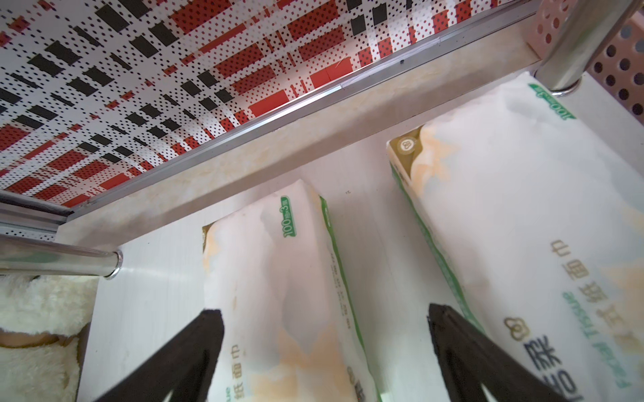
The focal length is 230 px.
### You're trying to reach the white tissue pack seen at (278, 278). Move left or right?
Left.

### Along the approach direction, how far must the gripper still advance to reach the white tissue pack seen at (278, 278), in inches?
Approx. 1.3 in.

